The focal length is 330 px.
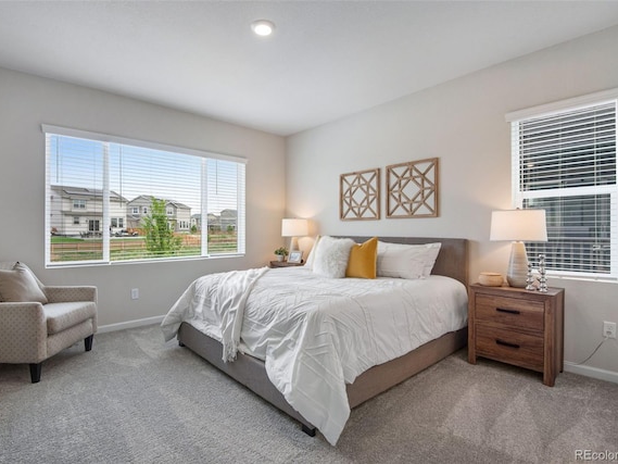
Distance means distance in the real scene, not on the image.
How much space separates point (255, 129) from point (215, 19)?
102 inches

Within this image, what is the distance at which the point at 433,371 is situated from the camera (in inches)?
105

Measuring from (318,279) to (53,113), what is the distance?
3.10 m

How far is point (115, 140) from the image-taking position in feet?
11.9

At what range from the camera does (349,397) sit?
1.97 meters

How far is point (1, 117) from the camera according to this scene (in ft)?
9.75

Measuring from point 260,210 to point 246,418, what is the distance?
337cm

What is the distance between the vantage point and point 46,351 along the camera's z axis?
242cm

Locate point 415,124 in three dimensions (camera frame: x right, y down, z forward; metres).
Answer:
(1.16, -1.18, 3.71)

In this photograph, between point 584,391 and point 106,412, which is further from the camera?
point 584,391

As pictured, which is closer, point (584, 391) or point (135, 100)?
point (584, 391)

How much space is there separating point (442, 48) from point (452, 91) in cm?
71

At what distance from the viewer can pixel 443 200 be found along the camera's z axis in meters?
3.51

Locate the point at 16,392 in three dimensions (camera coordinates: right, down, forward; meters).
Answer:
(-2.01, 1.11, 2.22)

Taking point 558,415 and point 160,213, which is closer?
point 558,415

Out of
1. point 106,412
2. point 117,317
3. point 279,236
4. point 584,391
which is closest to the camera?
point 106,412

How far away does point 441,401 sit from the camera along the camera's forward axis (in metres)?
2.21

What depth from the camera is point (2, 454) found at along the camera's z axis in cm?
161

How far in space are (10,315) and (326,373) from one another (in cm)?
233

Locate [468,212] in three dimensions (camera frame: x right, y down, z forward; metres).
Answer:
(1.56, -0.19, 3.33)

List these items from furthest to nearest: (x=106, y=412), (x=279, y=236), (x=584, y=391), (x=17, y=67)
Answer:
(x=279, y=236) → (x=17, y=67) → (x=584, y=391) → (x=106, y=412)

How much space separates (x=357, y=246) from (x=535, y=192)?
1615 mm

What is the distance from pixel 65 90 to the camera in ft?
10.8
